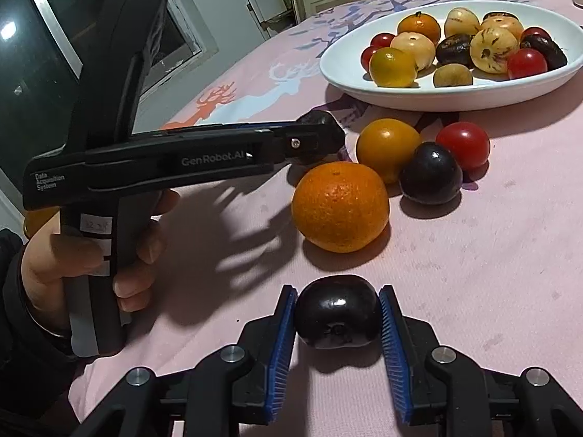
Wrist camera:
### Which direction, right or left, would a robot push the mandarin to get it to the red tomato at <463, 146>?
right

### Can you confirm whether the dark plum is wider than 5 centimeters?
no

### The smaller glossy black fruit at <337, 317> remains still. In the picture, must the orange-yellow fruit at <388, 149> travel down or up to get to it?
down

### Given that the dark plum won't move, must the smaller glossy black fruit at <337, 317> go left or right to reach it?
right

### To end up at the orange-yellow fruit at <388, 149>, does the smaller glossy black fruit at <337, 317> have to move farther from the camera or closer to it?
farther

